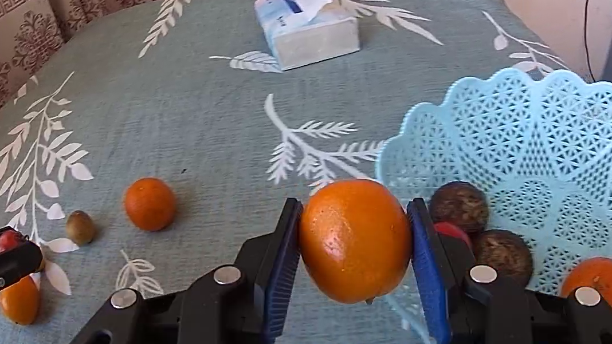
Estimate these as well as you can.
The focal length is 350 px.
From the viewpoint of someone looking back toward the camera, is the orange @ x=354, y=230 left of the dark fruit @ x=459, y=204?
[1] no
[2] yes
1
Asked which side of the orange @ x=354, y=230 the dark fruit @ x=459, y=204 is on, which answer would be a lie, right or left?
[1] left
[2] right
1
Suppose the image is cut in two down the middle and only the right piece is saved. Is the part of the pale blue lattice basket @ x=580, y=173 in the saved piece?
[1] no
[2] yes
2
